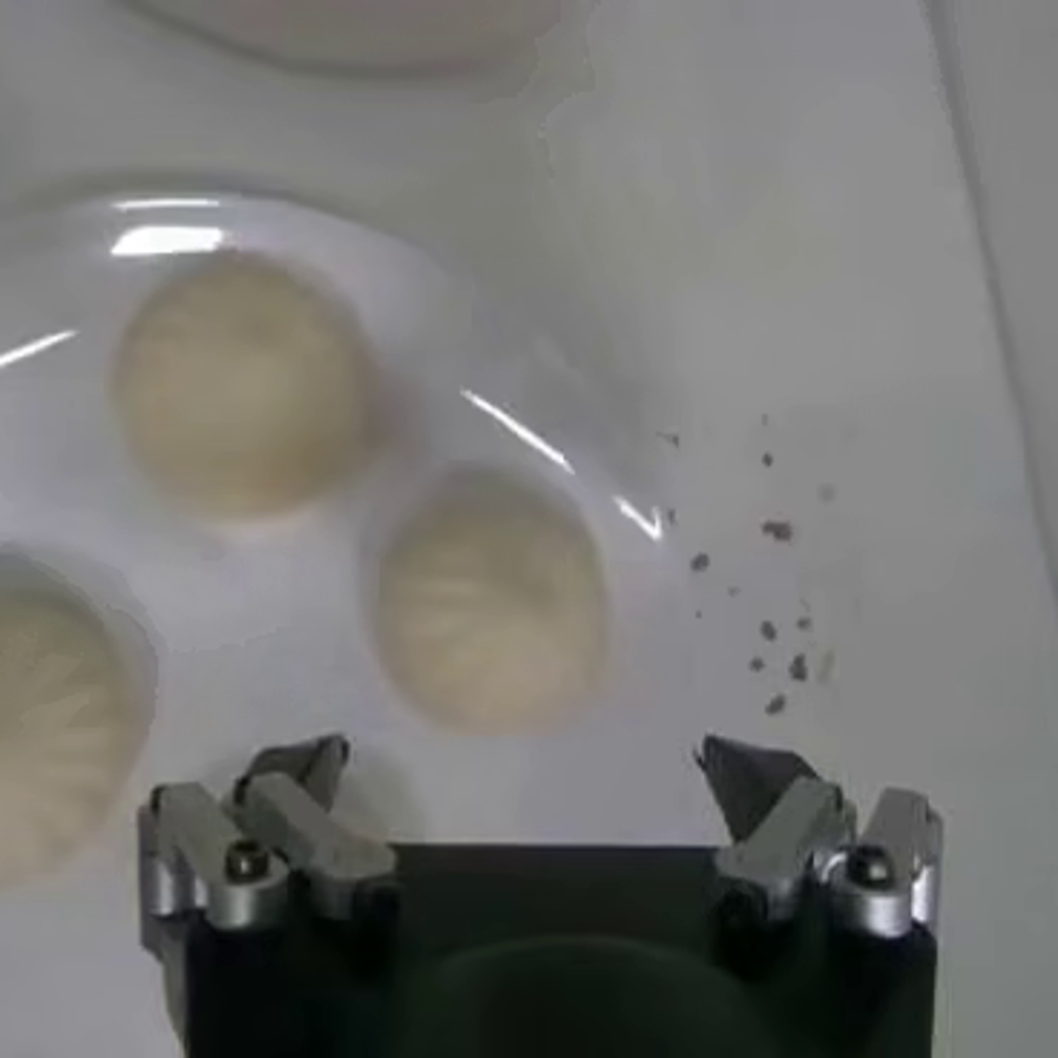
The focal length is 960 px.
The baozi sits 0.336 m from the camera.
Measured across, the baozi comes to 0.083 m.
